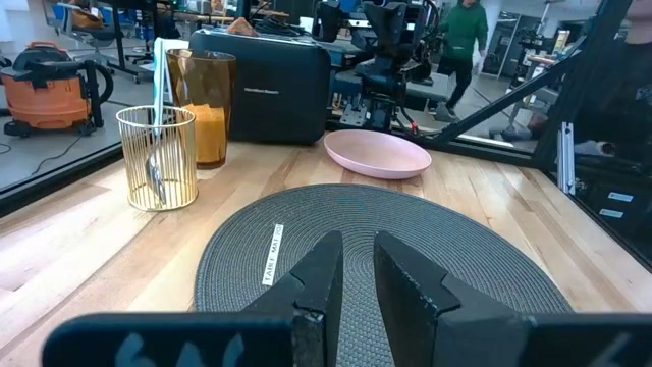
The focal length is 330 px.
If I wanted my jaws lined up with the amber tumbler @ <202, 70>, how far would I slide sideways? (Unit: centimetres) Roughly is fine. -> Left by 18 centimeters
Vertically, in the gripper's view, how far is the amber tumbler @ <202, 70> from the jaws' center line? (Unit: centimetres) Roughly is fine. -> Up by 5 centimeters
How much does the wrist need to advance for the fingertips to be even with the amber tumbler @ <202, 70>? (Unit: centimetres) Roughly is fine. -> 36 centimeters
